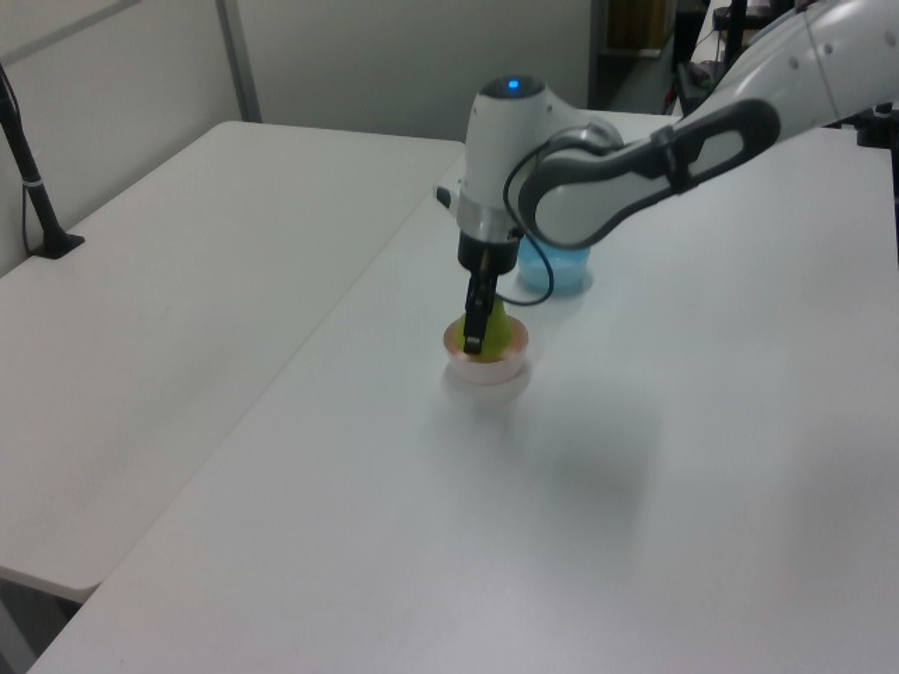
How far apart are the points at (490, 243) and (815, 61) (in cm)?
40.5
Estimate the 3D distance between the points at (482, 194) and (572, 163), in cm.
13.9
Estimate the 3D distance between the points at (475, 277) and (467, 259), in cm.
2.5
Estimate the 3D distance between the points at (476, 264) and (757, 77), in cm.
37.5
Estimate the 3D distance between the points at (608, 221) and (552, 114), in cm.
14.1
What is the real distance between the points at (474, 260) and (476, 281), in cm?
2.9
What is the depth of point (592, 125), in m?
0.922
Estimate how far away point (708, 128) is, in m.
0.801
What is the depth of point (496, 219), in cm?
97.5
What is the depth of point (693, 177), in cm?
82.7
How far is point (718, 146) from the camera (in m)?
0.807
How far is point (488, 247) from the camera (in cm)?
102.6
